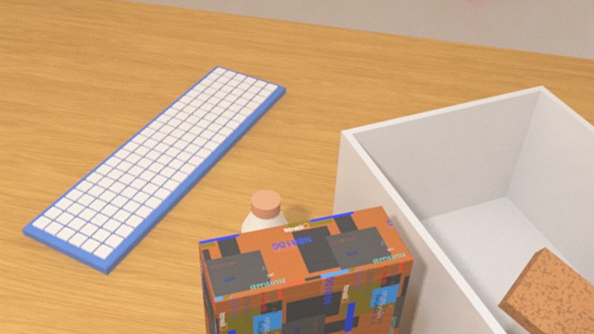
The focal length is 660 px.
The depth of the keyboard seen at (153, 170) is 867 mm.
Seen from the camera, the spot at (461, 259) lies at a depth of 786 mm.
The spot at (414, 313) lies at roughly 628 mm from the camera.
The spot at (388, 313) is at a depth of 536 mm.
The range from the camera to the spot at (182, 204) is 843 mm.
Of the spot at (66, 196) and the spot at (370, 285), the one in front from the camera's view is the spot at (370, 285).
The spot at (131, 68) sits 1089 mm from the camera.
